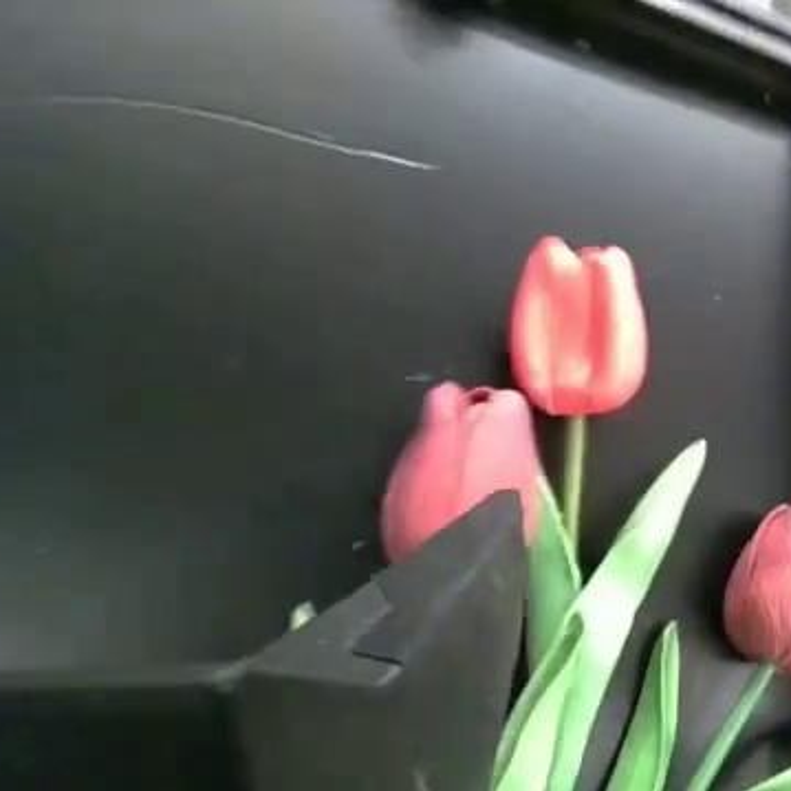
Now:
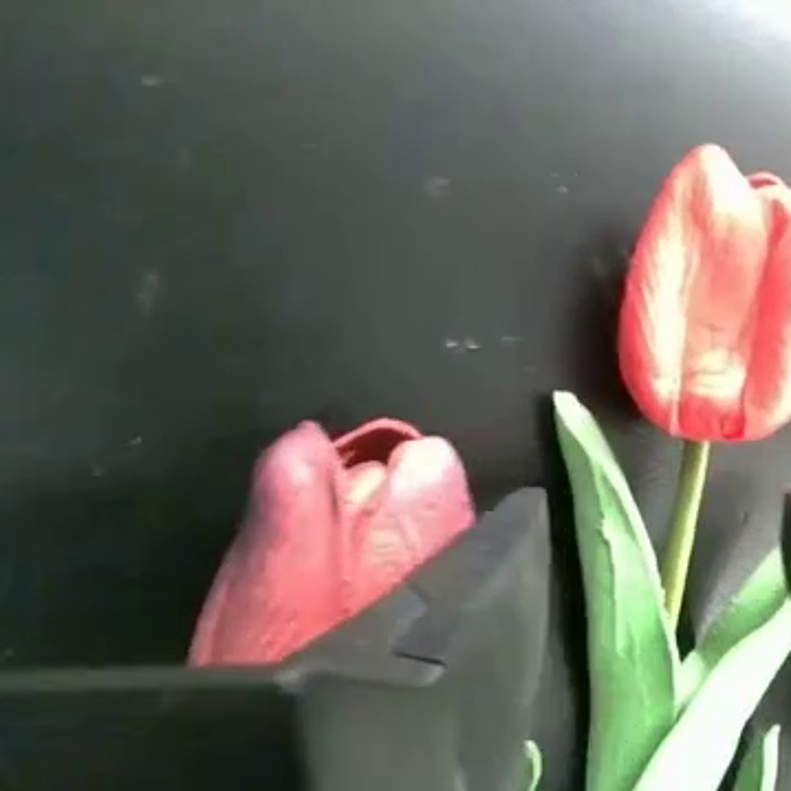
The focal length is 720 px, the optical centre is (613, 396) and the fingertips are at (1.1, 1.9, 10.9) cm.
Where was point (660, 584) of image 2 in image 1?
[557, 509]
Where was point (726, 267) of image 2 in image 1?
[569, 306]
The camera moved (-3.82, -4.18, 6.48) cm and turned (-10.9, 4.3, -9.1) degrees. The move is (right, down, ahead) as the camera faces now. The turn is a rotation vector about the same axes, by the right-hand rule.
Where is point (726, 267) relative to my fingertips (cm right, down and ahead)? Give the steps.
In image 1: (569, 306)
Lens distortion: small
Corrected for the turn = (569, 306) rotated by (10.9, -4.3, 9.1) degrees = (538, 150)
Shift in x = 538 − 726 = -188 px
Pixels from centre = 538 − 613 = -75 px
Depth = (focal length × move right − pixels from centre × move ahead) / shift = (720 × (-3.82) − (-75) × 6.48) / (-188) = (-2750.4 − (-486)) / (-188) = -2264.4 / (-188) = 12.0 cm
Right of the camera = (x − centre x) × depth / focal length = (726 − 613) × 12.0 / 720 = 1.9 cm
Down from the camera = (y − centre y) × depth / focal length = (267 − 396) × 12.0 / 720 = -2.1 cm
Offset = (right, down, depth) − fingertips = (1.9, -2.1, 12.0) − (1.1, 1.9, 10.9) = (0.8, -4.0, 1.1) cm
Would closing now pinch that exact spot? no
